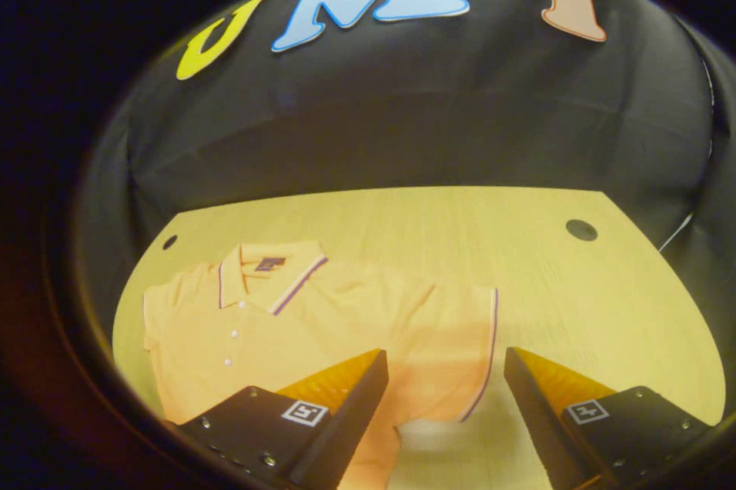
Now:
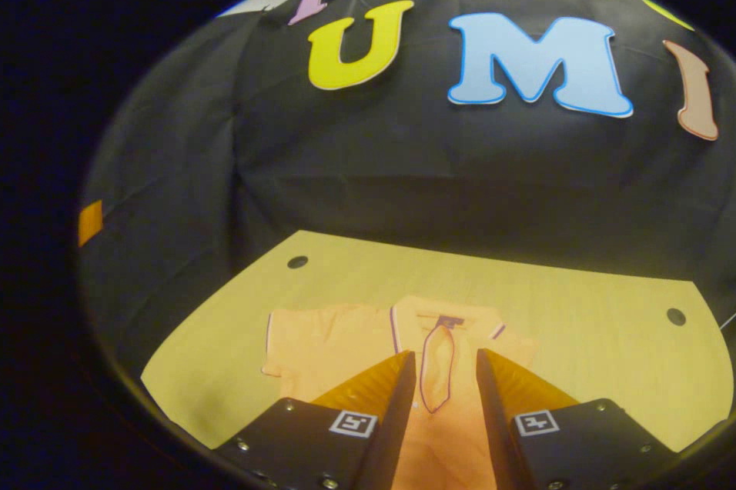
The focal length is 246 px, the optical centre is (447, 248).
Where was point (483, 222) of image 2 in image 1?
[314, 155]
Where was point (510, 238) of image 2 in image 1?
[346, 166]
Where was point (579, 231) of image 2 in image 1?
[423, 142]
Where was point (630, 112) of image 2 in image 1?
[466, 9]
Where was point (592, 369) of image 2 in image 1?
[436, 302]
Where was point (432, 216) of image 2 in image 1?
[268, 163]
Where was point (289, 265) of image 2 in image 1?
[164, 246]
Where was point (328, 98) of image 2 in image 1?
[184, 86]
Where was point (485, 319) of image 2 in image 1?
[303, 253]
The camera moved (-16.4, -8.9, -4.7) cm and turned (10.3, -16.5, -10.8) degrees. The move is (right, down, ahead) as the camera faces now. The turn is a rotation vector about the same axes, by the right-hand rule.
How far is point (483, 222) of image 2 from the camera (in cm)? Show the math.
Same point in image 1: (314, 155)
Lens distortion: too large to triangulate
Depth by eye ≈ 50.6 cm
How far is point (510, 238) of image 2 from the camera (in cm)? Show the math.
Same point in image 1: (346, 166)
Lens distortion: too large to triangulate
Depth by eye ≈ 50.8 cm
